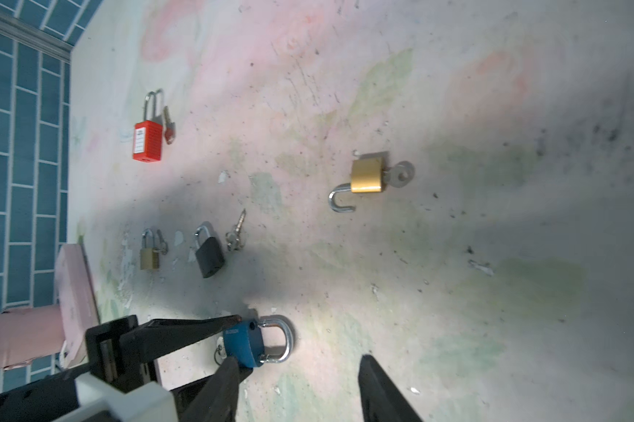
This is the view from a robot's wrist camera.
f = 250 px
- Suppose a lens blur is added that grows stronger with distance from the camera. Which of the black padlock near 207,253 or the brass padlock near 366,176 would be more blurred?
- the black padlock
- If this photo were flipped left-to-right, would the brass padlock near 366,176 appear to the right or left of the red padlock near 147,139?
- left
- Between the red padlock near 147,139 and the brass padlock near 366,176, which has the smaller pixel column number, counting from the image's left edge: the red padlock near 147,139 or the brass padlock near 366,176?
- the red padlock
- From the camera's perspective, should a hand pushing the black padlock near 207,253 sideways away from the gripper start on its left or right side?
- right
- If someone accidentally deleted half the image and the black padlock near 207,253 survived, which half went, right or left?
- right
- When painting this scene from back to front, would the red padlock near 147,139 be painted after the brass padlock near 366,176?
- no
